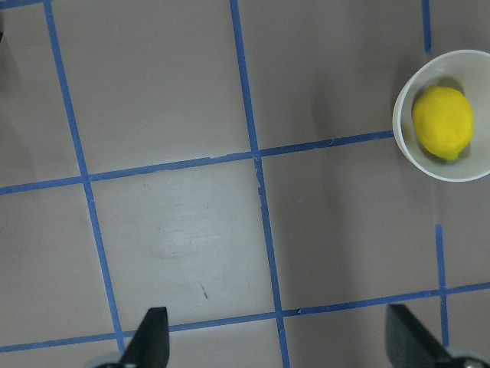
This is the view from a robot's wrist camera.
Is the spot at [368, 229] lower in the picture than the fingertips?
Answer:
No.
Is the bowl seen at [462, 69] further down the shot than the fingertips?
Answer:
No.
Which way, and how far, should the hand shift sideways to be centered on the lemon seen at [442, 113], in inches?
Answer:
8.5 in right to line up with the lemon seen at [442, 113].
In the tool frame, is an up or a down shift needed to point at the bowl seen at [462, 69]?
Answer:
To aim directly at the bowl seen at [462, 69], the end effector must shift, in its own frame, up.
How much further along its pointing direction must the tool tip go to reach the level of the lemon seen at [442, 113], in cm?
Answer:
Roughly 27.6 cm ahead of the tips.
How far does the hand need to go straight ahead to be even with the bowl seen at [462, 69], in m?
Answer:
0.300 m from the fingertips.
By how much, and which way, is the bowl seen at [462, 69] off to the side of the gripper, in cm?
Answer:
That's 25.1 cm right.
